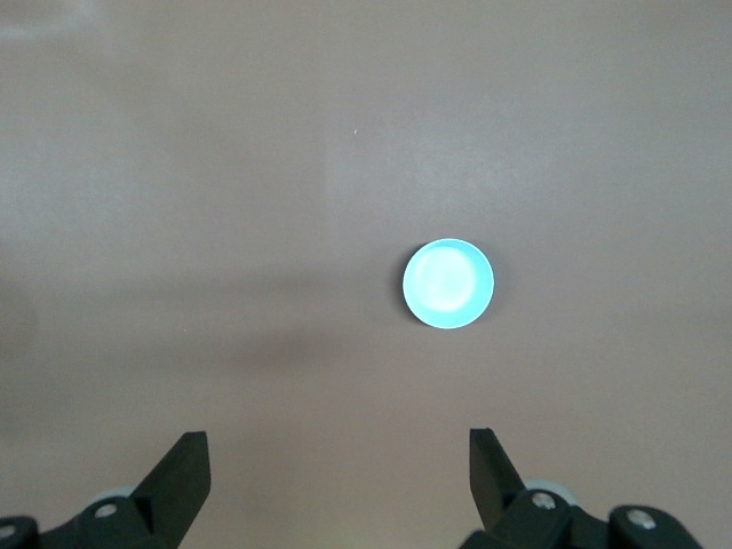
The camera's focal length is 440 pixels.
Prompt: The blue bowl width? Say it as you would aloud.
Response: thirteen centimetres

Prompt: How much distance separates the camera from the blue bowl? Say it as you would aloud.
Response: sixty-two centimetres

